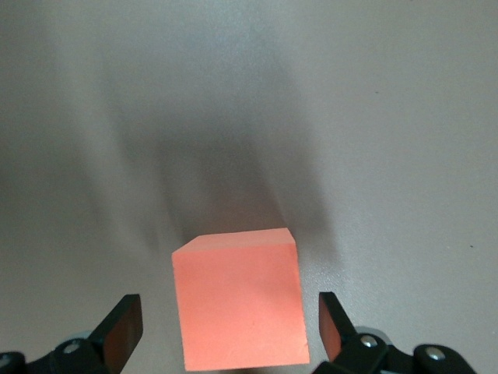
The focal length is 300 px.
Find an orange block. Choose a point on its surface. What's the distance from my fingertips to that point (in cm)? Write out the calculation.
Where the fingertips would meet: pixel (231, 298), depth ~ 16.4 cm
Orange block: pixel (240, 298), depth ~ 14.5 cm
Forward = object depth - fingertip depth = 14.5 - 16.4 = -1.9 cm
Right of the fingertips ~ 0.6 cm
Down from the fingertips ~ -0.7 cm
Straight-line distance = sqrt(forward**2 + right**2 + down**2) = sqrt((-1.9)**2 + 0.6**2 + (-0.7)**2) = 2.1 cm
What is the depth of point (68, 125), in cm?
21.3
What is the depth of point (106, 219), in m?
0.211
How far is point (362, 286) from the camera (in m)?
0.200
